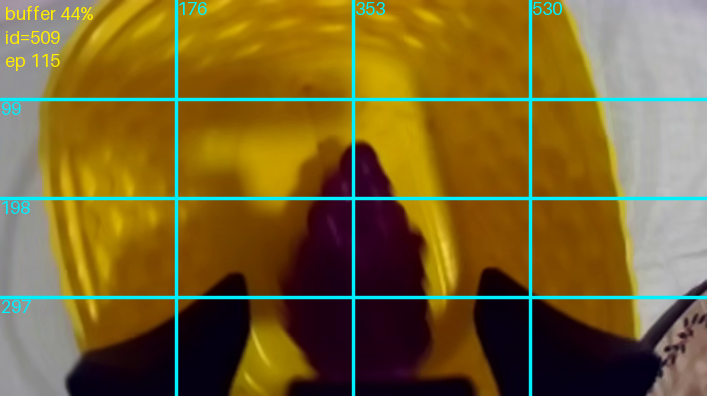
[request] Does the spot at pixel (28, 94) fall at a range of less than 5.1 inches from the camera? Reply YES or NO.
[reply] NO
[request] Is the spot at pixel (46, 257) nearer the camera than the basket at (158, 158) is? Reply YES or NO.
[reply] NO
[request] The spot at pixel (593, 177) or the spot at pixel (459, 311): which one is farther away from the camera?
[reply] the spot at pixel (459, 311)
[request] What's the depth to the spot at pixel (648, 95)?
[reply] 8.8 inches
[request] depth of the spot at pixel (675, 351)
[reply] 8.3 inches
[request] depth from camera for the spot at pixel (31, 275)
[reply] 9.0 inches
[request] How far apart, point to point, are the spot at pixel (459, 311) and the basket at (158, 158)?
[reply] 7.2 inches
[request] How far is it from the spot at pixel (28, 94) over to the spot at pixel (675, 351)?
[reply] 20.5 inches
